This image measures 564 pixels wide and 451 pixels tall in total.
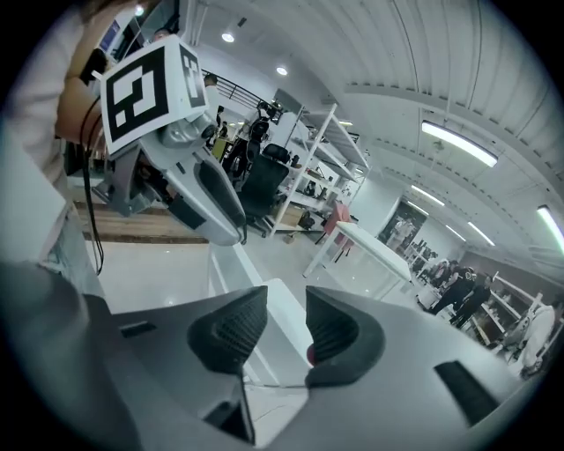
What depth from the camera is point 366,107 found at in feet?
6.544

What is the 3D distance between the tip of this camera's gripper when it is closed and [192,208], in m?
0.094

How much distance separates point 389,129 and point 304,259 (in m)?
3.408

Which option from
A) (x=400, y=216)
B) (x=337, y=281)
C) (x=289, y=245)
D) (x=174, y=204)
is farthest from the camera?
(x=400, y=216)

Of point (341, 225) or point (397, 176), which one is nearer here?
point (341, 225)

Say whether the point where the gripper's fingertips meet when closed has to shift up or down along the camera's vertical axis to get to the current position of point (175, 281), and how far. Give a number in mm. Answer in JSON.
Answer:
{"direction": "down", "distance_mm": 420}

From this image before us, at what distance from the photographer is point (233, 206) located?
0.555 feet

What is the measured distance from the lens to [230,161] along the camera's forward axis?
254.0 cm

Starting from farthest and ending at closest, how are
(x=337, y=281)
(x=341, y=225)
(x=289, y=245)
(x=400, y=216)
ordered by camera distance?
(x=400, y=216) > (x=289, y=245) > (x=337, y=281) > (x=341, y=225)

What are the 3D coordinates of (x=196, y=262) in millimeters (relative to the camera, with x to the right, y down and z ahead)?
(-796, 377, 1052)

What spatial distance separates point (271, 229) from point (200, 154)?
1846mm

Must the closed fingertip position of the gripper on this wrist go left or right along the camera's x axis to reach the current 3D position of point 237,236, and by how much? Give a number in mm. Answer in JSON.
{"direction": "left", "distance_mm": 41}

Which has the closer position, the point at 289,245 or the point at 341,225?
the point at 341,225

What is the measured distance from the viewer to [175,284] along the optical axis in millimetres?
790

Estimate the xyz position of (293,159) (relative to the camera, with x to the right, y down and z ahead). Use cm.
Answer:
(15.2, -89.9, 185.5)

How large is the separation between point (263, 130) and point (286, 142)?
0.927 meters

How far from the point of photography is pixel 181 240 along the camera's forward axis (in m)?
1.085

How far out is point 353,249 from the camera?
316.6cm

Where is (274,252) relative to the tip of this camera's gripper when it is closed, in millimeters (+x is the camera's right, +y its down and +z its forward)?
(-111, 360, 1590)

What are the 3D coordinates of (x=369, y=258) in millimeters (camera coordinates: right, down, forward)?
(2289, 1009, 3101)

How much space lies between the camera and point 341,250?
7.073 feet

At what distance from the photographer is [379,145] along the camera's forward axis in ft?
9.470

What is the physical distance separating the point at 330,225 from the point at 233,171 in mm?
2321

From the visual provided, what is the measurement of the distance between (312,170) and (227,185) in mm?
1871

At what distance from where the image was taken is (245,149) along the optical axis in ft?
8.415

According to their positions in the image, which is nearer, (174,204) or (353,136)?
(174,204)

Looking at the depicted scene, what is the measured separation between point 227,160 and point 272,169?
141.5 centimetres
